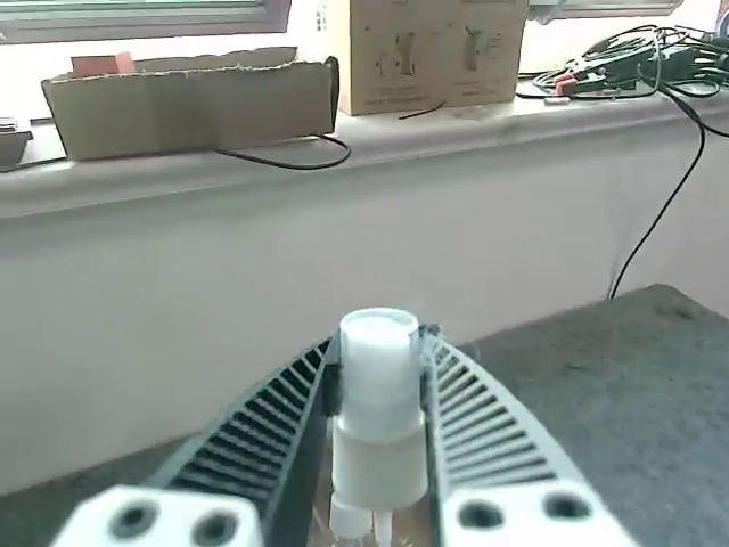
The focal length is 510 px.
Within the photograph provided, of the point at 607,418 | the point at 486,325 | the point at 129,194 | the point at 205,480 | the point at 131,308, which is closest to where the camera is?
the point at 205,480

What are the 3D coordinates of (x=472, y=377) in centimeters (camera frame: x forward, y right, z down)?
(11.0, 2.3, 2.2)

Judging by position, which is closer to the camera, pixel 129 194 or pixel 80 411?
pixel 129 194

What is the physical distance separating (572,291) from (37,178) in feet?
1.89

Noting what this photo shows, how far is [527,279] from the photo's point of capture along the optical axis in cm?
60.6

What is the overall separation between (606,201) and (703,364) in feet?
0.68

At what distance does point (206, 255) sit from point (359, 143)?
6.15 inches

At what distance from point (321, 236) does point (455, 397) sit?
37.0cm

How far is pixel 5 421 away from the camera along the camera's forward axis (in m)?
0.41

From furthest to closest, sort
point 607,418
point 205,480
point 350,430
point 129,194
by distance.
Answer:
1. point 607,418
2. point 129,194
3. point 350,430
4. point 205,480

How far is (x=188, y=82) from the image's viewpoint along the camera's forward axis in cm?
32.8

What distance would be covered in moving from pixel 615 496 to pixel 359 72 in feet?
1.34

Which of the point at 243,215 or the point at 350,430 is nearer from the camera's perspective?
the point at 350,430

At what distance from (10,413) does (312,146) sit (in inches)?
12.47

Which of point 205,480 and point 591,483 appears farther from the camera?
point 591,483

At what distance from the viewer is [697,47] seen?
2.047ft

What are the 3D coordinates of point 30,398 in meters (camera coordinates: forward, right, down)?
(0.408, -0.265, 0.099)

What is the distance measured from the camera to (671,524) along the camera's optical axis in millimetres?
385

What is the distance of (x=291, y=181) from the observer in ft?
1.42

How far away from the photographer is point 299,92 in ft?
1.14

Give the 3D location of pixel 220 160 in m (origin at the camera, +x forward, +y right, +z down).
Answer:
(0.363, -0.102, -0.079)

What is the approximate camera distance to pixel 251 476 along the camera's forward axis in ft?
0.29

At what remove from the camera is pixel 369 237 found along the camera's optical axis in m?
0.49
